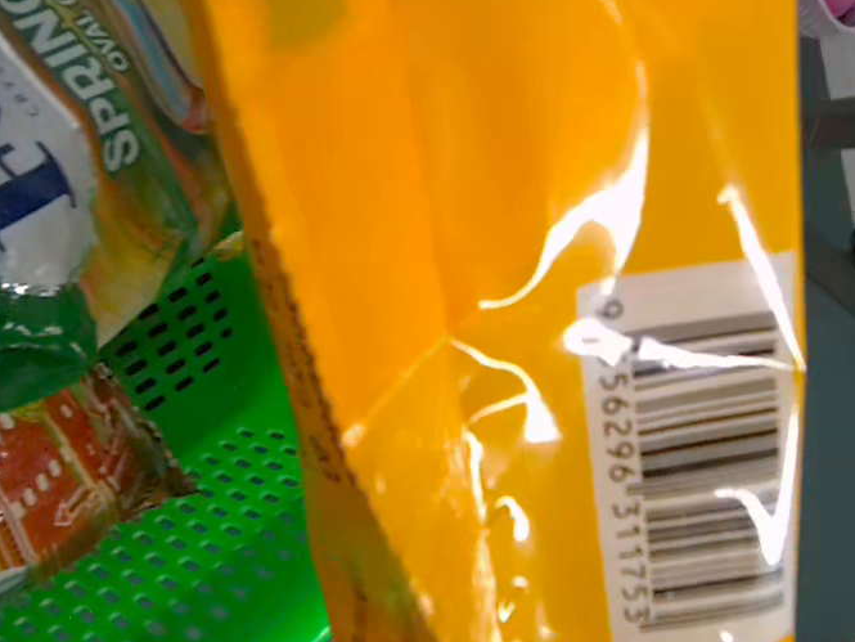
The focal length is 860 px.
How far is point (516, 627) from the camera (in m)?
0.090
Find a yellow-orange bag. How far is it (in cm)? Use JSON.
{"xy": [502, 16], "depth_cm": 7.5}
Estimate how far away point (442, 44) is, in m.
0.075
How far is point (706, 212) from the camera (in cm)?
8.3
